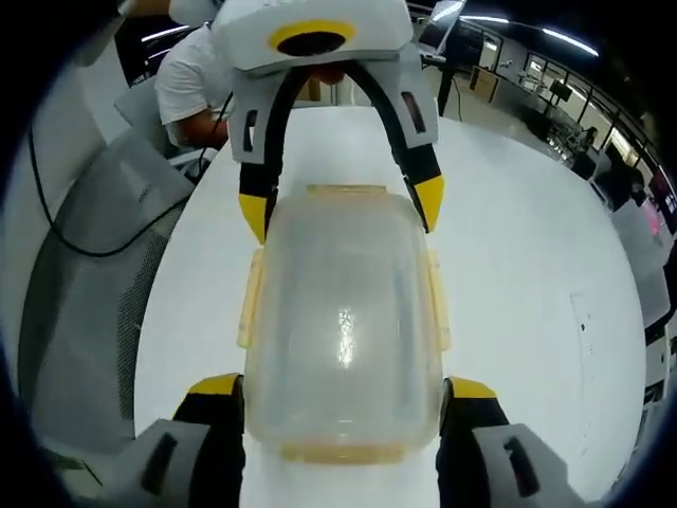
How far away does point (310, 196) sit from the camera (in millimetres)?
156

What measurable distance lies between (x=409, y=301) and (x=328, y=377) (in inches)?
2.32

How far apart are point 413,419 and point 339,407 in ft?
0.130

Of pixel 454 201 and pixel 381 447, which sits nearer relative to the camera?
pixel 381 447

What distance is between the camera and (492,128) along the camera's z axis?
6.110ft

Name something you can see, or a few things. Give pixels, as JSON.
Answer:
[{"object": "mesh chair", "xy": [74, 275]}, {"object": "white shirt", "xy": [196, 79]}]

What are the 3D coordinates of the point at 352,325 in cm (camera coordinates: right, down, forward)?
(0.7, 2.8, 11.0)

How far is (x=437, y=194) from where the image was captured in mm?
133

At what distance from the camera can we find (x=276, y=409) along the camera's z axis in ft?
0.301

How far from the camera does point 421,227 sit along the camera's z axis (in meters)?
0.153

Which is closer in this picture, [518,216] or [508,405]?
[508,405]

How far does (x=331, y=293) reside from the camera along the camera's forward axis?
0.119 meters

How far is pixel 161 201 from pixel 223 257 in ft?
0.565

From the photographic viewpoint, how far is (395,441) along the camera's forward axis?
0.087 metres

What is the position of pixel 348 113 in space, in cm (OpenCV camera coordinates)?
(1.8, -32.2, 37.9)

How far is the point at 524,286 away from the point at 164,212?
50.3cm

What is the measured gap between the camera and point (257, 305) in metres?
0.122

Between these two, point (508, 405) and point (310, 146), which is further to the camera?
point (310, 146)
